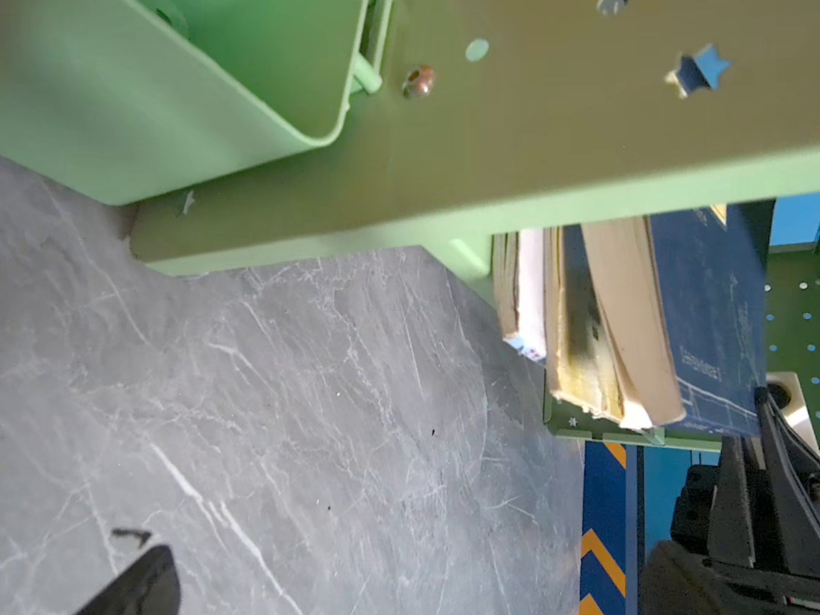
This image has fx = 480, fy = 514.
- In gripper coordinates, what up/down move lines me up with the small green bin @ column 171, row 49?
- Up: 8.6 cm.
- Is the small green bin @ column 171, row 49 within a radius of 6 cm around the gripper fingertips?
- No.
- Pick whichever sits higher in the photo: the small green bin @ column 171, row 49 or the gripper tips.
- The small green bin @ column 171, row 49.
